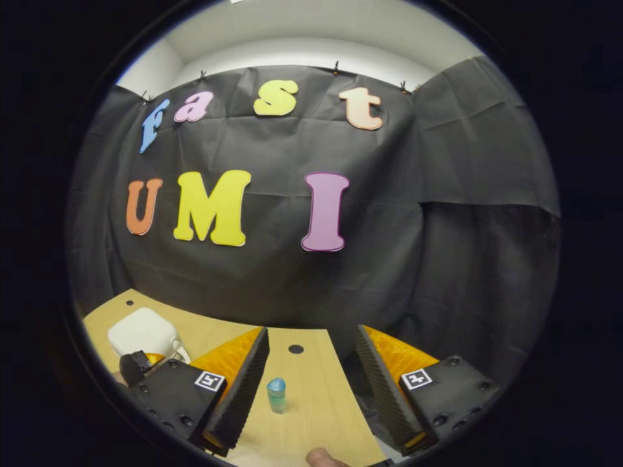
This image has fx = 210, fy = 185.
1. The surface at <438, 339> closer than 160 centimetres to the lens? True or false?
True.
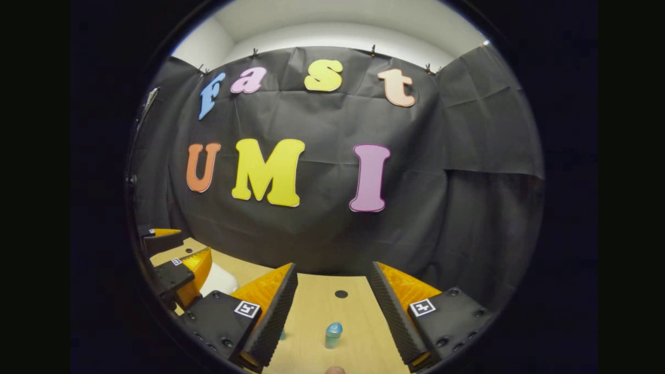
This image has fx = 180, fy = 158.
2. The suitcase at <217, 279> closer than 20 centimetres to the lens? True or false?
False.
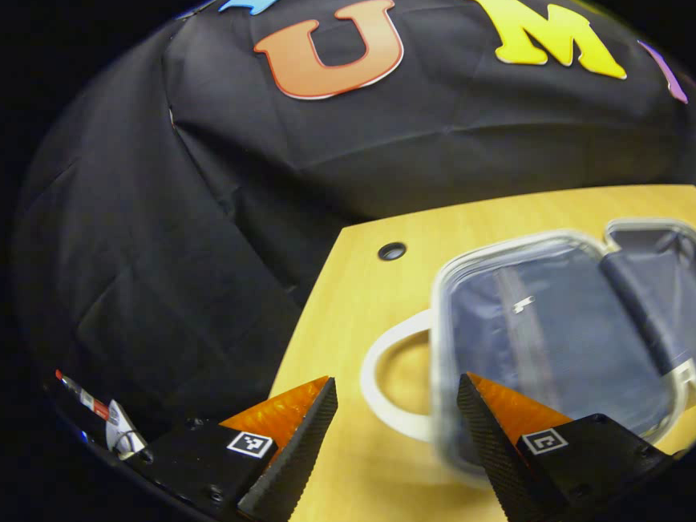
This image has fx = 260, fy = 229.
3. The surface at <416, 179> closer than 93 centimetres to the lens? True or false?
True.
